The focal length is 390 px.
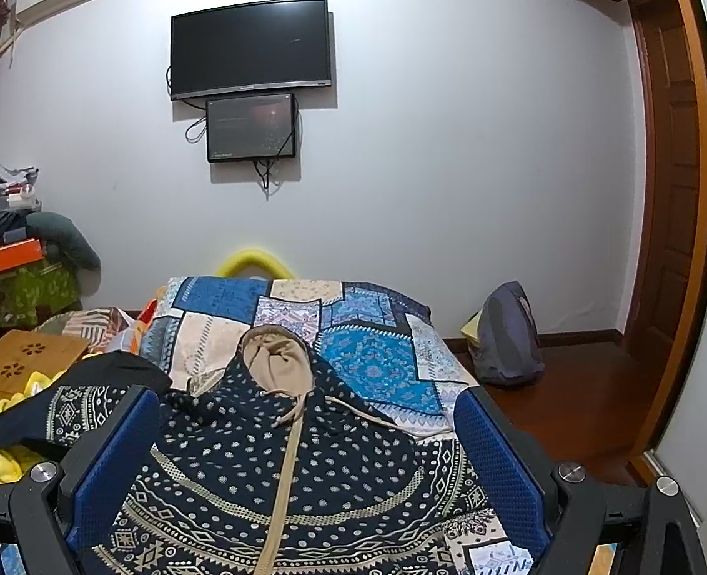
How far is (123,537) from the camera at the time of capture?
28.7cm

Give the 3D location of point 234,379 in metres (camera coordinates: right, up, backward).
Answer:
(-0.216, -0.170, -0.670)

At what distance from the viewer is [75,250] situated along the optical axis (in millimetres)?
1540

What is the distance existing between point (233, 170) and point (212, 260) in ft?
1.464

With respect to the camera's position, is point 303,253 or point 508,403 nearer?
point 508,403

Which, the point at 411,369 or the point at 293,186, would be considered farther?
the point at 293,186

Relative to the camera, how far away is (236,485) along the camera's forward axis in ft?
1.308

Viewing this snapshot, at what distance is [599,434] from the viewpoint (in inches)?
49.49

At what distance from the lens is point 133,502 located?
13.66 inches

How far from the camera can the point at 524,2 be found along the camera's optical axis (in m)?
1.424

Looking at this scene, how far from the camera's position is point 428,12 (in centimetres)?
144.1

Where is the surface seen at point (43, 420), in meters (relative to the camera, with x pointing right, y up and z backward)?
(-0.460, -0.206, -0.415)

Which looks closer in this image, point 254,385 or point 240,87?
point 254,385

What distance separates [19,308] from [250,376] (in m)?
1.469

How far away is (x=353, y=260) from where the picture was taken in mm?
1787

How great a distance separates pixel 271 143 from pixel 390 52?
69.0 centimetres

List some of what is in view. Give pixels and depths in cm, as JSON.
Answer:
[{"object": "hood", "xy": [278, 362], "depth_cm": 72.4}, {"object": "zipper strip", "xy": [266, 550], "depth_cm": 29.6}]

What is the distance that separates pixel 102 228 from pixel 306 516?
6.149 ft
